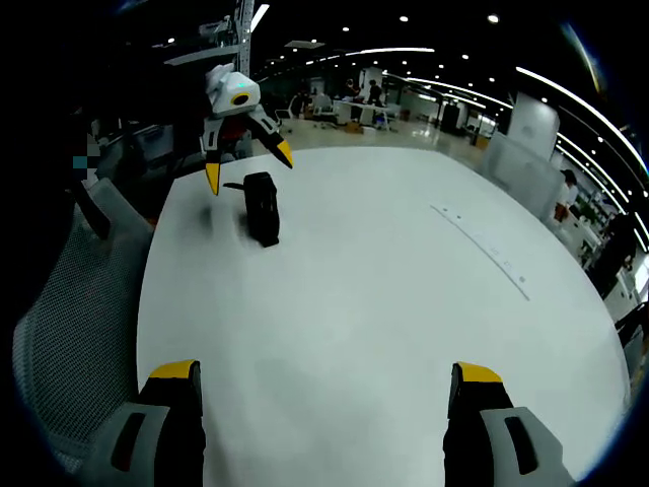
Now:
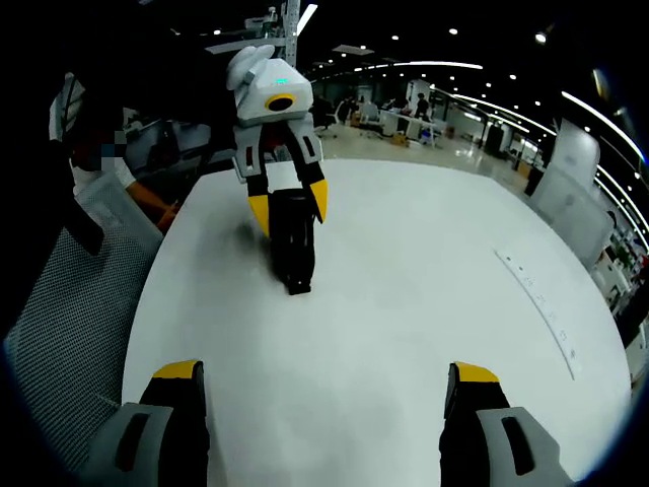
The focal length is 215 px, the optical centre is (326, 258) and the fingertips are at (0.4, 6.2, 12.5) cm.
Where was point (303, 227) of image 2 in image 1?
[269, 196]
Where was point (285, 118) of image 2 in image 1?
[245, 110]
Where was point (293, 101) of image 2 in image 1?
[249, 98]
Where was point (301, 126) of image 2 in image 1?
[259, 113]
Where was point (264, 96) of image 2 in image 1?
[230, 96]
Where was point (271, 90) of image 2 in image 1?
[235, 91]
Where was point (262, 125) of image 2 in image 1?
[225, 116]
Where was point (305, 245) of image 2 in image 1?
[271, 210]
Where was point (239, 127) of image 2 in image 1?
[210, 118]
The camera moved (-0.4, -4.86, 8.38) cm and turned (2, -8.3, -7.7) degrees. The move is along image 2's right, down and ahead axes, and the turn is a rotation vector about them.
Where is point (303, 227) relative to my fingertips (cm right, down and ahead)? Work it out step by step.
In image 1: (269, 196)
Lens distortion: too large to triangulate
Estimated depth ≈ 21.1 cm
Right of the camera = (x − centre x) × depth / focal length = (303 − 326) × 21.1 / 215 = -2.3 cm
Down from the camera = (y − centre y) × depth / focal length = (227 − 258) × 21.1 / 215 = -3.0 cm
Offset = (right, down, depth) − fingertips = (-2.3, -3.0, 21.1) − (0.4, 6.2, 12.5) = (-2.7, -9.2, 8.6) cm
Would the fingertips close on that exact spot? no
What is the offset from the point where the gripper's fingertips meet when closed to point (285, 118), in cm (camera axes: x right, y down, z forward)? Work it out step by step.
In image 1: (245, 110)
Lens distortion: too large to triangulate
Estimated depth ≈ 19.0 cm
Right of the camera ≈ -4.4 cm
Down from the camera ≈ -14.8 cm
Offset = (right, down, depth) − fingertips = (-4.4, -14.8, 19.0) − (0.4, 6.2, 12.5) = (-4.8, -21.0, 6.5) cm
Would the fingertips close on that exact spot? no
